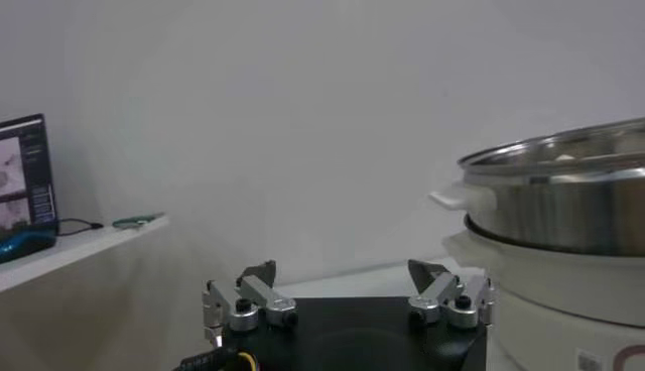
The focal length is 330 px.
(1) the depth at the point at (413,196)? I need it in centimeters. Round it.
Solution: about 68 cm
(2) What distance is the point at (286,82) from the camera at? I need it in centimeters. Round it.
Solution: about 68 cm
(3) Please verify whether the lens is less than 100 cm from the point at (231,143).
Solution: yes
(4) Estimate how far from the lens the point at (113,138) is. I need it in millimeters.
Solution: about 740 mm
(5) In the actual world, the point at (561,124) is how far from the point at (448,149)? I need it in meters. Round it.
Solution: about 0.21 m
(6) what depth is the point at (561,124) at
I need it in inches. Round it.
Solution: about 25 in
